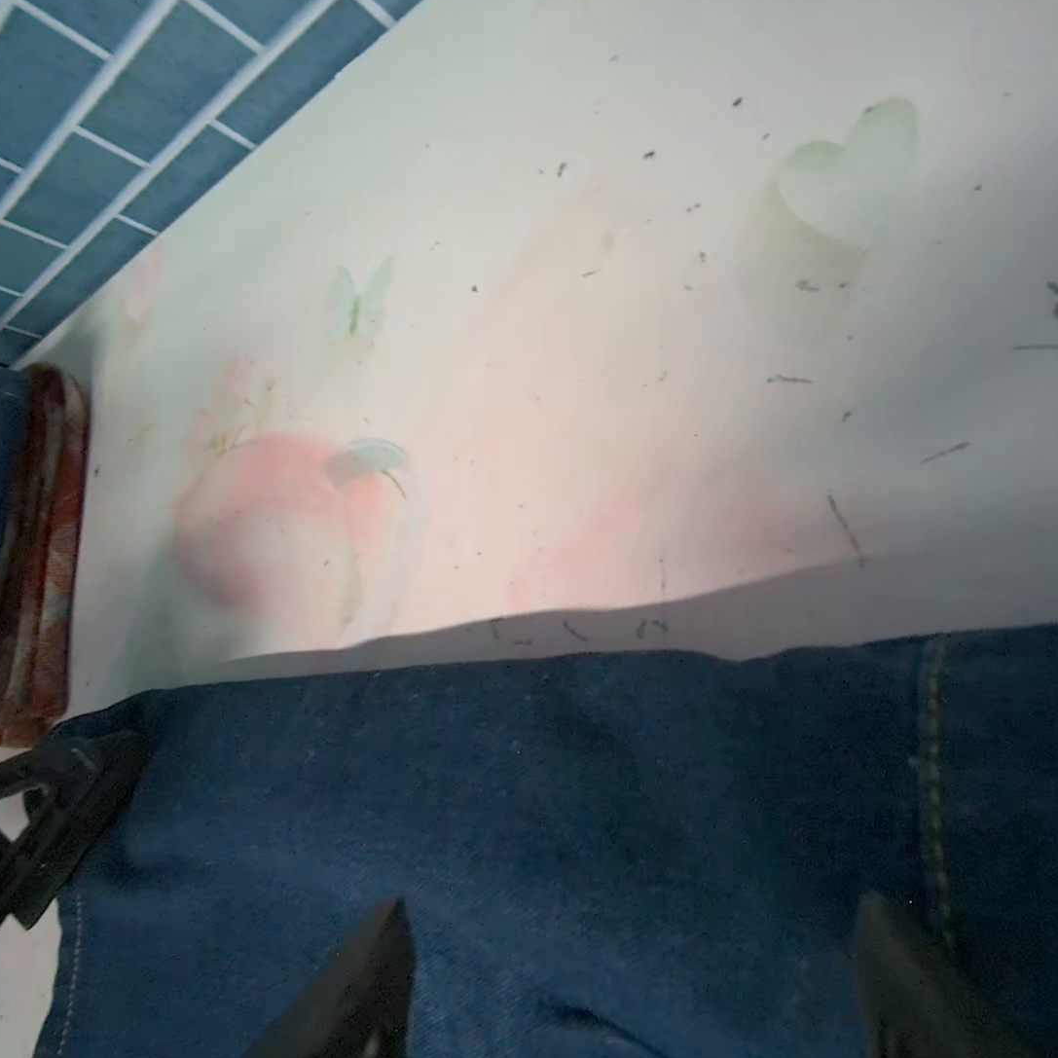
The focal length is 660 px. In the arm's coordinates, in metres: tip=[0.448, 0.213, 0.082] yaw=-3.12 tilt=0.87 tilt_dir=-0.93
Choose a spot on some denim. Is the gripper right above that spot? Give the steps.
Denim: pixel (631, 826)
Where the gripper would land: (726, 873)
Error right in the image ≈ -0.023 m
Error up in the image ≈ 0.005 m
Image right, in the arm's axes = (cos(yaw), sin(yaw)) = (cos(-3.12), sin(-3.12)) = (-1.000, -0.022)
Image up, in the arm's axes = (-sin(yaw), cos(yaw)) = (0.022, -1.000)
Move = error right × image right + error up × image up = -0.023 × (-1.000, -0.022) + 0.005 × (0.022, -1.000) = (0.023, -0.004) m
Goal = tip + move = (0.448, 0.213) + (0.023, -0.004) = (0.471, 0.209) m
Distance to move = √(0.023² + (-0.004)²) = 0.023 m
Lined up (within 0.02 m)? 0.023 ≥ 0.02, so no
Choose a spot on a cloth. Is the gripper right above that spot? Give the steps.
Cloth: pixel (20, 701)
Where the gripper would land: (726, 873)
Error right in the image ≈ -0.443 m
Error up in the image ≈ 0.031 m
Image right, in the arm's axes = (cos(yaw), sin(yaw)) = (cos(-3.12), sin(-3.12)) = (-1.000, -0.022)
Image up, in the arm's axes = (-sin(yaw), cos(yaw)) = (0.022, -1.000)
Move = error right × image right + error up × image up = -0.443 × (-1.000, -0.022) + 0.031 × (0.022, -1.000) = (0.444, -0.021) m
Goal = tip + move = (0.448, 0.213) + (0.444, -0.021) = (0.892, 0.192) m
Distance to move = √(0.444² + (-0.021)²) = 0.444 m
Lined up (within 0.02 m)? 0.444 ≥ 0.02, so no
